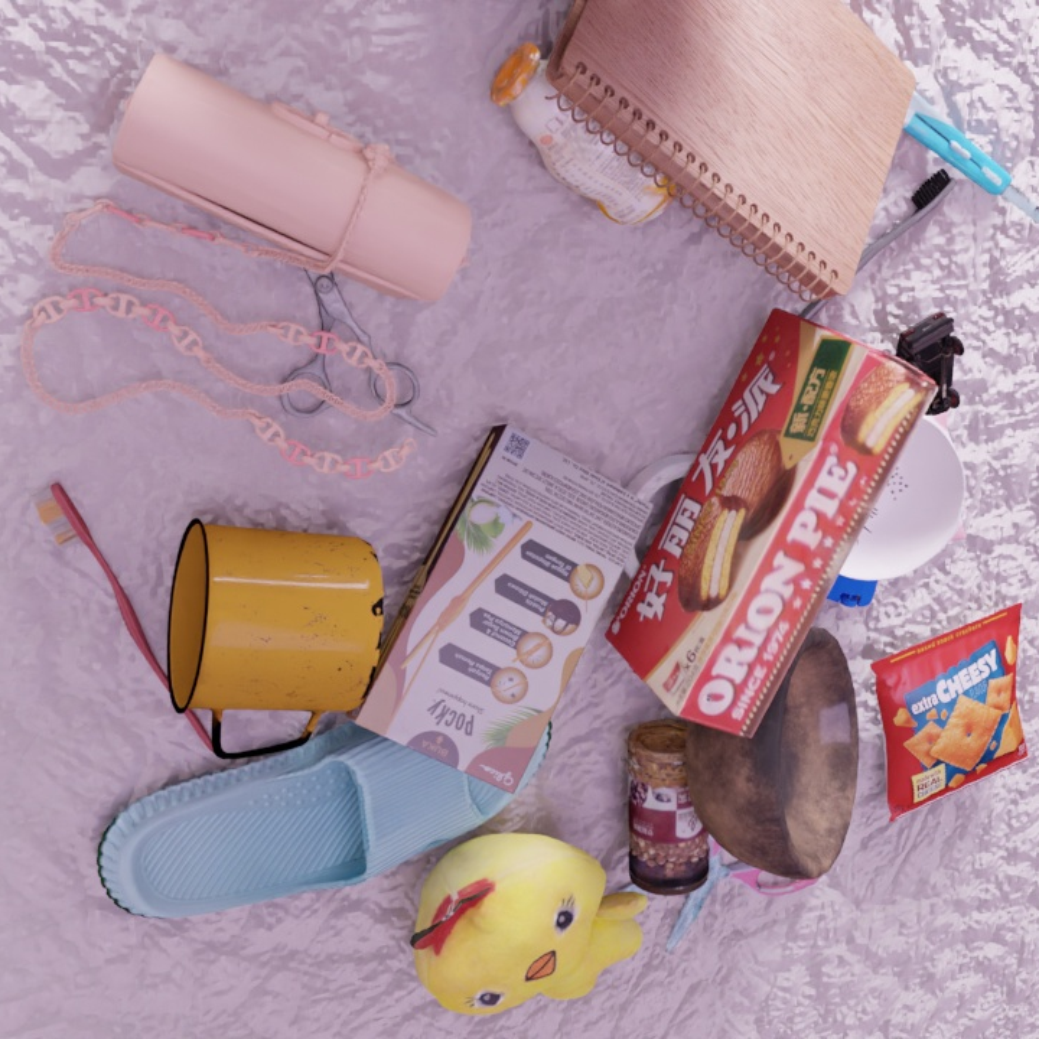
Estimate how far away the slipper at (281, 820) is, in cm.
78.9
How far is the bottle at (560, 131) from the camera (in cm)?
70.7
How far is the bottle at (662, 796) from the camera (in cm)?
89.2
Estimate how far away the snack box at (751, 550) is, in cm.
78.8
